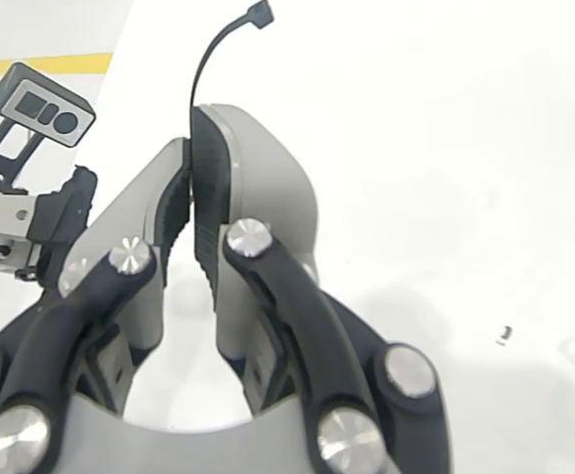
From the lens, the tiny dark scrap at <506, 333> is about 31.7cm away.
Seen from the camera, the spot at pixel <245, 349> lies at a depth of 9.9cm.
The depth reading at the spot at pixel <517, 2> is 34.7cm.
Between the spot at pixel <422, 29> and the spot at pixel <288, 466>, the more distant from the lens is the spot at pixel <422, 29>.
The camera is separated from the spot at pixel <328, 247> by 37.2cm.
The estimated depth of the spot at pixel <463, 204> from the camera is 33.8cm.
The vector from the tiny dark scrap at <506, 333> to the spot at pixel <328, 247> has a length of 11.9cm.
